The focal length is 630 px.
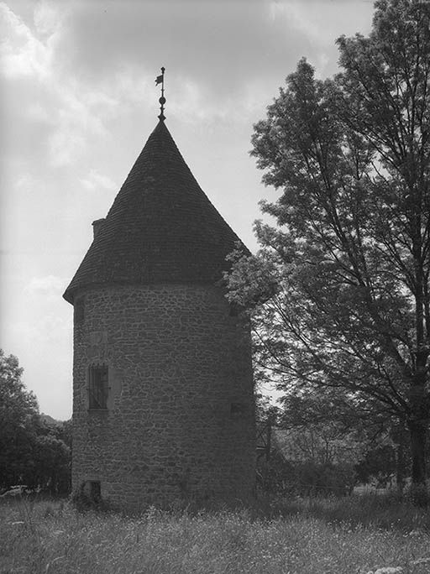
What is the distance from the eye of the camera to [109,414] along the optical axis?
16.2 m

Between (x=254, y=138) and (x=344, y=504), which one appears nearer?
(x=344, y=504)

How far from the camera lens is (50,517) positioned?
11430mm

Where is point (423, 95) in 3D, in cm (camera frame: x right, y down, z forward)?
(474, -436, 1429)

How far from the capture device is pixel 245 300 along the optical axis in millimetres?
14664

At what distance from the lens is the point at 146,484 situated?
15.5 meters

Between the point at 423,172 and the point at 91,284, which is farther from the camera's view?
the point at 91,284

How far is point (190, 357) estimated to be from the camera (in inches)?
642

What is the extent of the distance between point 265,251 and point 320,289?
216cm

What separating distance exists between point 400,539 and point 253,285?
22.0 feet

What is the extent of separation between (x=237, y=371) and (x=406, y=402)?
15.8 feet

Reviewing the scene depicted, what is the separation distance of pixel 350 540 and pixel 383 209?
709 centimetres

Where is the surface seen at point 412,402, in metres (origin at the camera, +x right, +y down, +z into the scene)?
(4.03, 2.35, 12.81)

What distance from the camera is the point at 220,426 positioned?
16.3m

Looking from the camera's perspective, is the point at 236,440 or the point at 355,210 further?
the point at 236,440

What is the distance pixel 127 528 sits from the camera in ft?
31.9

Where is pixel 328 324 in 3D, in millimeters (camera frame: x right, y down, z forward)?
(2362, 776, 13062)

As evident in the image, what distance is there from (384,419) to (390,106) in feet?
23.6

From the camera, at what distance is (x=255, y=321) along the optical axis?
14.6m

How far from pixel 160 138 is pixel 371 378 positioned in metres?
9.91

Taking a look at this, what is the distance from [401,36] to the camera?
14.2m
